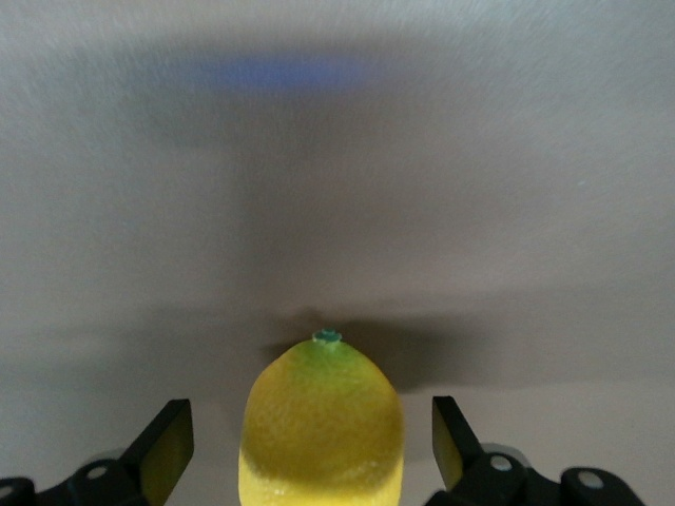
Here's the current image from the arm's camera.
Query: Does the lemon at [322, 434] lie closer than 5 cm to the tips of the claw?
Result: yes
